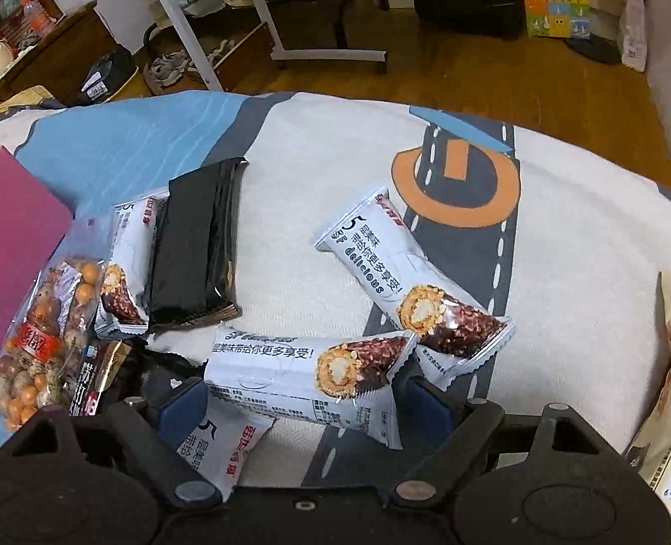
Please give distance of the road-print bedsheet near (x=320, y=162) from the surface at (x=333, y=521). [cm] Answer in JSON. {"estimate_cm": 22.1}
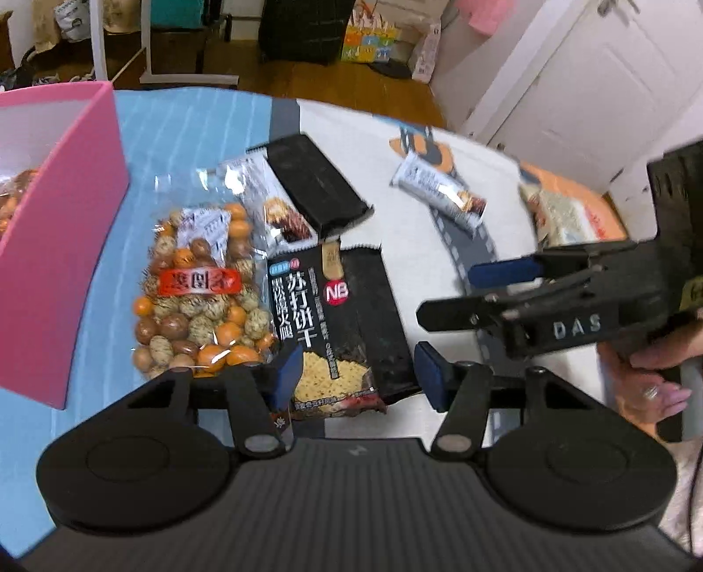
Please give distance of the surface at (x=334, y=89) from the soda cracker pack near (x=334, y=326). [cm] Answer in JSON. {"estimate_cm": 124.0}
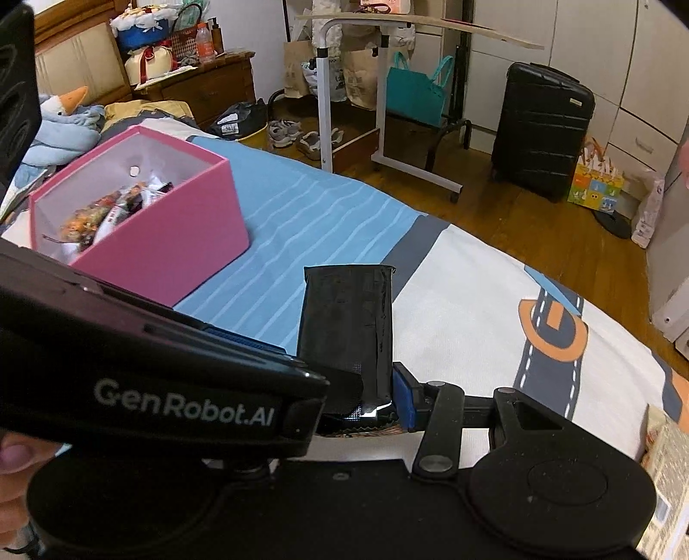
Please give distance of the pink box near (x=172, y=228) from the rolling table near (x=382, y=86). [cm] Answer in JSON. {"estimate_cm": 103.8}
